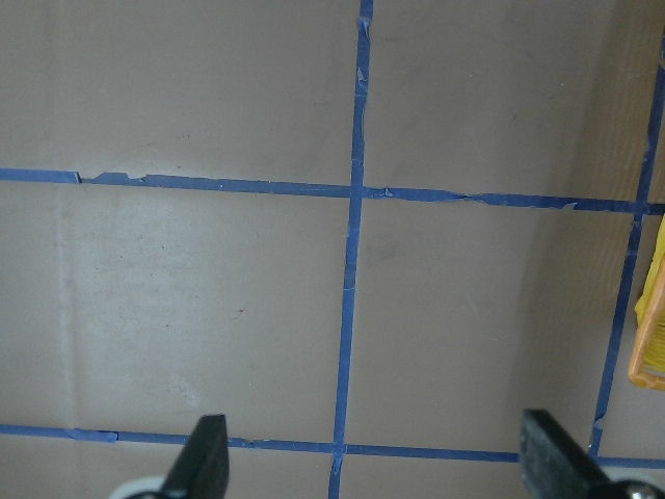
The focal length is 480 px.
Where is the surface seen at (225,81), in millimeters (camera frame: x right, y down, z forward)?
(-89, -130, 380)

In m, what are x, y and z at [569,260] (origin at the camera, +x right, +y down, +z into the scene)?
(0.197, 0.012, 0.408)

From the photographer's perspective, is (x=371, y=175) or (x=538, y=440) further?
(x=371, y=175)

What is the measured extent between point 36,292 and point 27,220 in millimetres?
63

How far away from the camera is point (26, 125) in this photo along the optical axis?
387 millimetres

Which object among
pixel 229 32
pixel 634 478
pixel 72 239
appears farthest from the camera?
pixel 634 478

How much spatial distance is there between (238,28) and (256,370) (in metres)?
0.286

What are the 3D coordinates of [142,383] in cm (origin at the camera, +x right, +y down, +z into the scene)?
(-17.7, 12.3, 43.3)

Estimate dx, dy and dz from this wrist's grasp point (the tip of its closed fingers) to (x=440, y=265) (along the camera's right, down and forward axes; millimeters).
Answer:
(76, -44, 250)

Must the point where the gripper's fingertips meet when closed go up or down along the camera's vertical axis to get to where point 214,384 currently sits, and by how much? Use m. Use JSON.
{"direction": "down", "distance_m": 0.064}

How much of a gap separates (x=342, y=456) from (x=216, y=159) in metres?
0.292

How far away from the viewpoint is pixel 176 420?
0.440 m

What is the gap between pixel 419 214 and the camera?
0.401 m

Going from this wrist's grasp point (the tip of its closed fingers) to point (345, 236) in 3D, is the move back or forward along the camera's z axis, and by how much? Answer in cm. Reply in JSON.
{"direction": "forward", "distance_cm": 24.6}

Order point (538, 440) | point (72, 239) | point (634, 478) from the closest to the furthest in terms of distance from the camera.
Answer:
point (538, 440), point (72, 239), point (634, 478)

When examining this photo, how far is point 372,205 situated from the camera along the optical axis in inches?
15.74

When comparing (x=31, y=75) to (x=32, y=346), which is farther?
(x=32, y=346)

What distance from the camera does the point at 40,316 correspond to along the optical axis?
0.420m

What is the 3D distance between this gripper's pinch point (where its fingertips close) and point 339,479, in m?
0.335

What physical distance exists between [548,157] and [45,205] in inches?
16.43

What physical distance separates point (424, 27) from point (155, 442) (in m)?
0.431

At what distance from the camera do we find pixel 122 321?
42.1cm

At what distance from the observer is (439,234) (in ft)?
1.327

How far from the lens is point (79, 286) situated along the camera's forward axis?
0.415 metres

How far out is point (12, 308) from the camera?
1.374ft

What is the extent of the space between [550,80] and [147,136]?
325mm
